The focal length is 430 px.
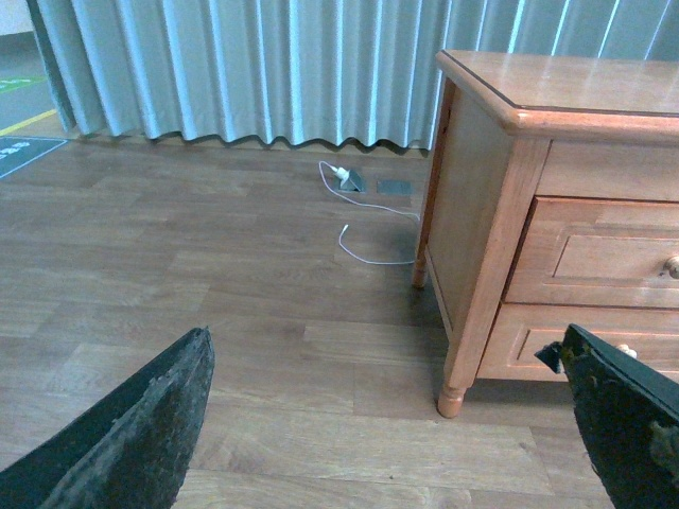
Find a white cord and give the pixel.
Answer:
(369,205)

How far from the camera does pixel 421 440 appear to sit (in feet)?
2.19

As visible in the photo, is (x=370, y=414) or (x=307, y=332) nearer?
(x=370, y=414)

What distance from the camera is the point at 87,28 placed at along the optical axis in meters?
1.53

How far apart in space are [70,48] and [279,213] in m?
1.11

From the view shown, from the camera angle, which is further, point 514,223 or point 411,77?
point 411,77

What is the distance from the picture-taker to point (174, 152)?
66.61 inches

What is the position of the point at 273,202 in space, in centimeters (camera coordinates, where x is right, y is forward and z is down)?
(-21.1, 135.5, -18.7)

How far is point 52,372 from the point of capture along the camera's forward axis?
0.76 meters

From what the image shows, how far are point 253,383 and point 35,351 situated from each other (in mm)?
433

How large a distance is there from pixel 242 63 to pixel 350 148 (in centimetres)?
54.3

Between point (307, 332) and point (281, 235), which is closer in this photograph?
point (307, 332)

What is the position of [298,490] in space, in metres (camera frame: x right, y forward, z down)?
(-0.057, 0.598, 0.327)

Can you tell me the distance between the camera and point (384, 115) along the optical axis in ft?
5.62

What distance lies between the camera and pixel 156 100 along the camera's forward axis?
1.69 meters

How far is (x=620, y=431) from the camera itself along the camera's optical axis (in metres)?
0.08

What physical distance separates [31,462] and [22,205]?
5.067 feet

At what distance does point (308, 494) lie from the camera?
1.948 feet
